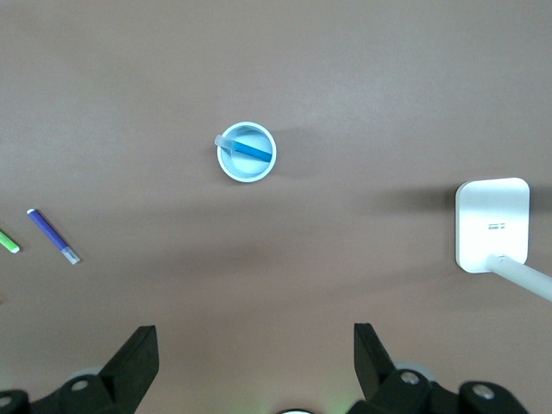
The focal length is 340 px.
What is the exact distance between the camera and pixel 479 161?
0.581m

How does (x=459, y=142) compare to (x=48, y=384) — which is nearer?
(x=459, y=142)

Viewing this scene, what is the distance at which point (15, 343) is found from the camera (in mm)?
697

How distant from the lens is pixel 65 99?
600mm

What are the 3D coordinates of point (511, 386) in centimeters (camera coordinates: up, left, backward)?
(-35.3, -46.0, -65.4)

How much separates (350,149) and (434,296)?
0.321 meters

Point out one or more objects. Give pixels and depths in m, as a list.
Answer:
- blue marker (251, 152): 0.549 m

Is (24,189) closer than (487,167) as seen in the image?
No

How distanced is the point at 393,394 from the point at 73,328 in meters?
0.768

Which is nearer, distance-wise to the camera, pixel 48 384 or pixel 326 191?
pixel 326 191

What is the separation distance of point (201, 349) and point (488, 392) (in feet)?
2.182

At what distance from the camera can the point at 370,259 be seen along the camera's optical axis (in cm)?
62.3

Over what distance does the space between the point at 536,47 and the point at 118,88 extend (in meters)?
0.711

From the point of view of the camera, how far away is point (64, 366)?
702mm

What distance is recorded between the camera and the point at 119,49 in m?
0.580

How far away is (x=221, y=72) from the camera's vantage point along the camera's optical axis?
0.577 m

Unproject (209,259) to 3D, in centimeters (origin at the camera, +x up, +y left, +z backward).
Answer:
(-9.7, 13.2, -64.0)

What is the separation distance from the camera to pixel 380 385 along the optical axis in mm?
107
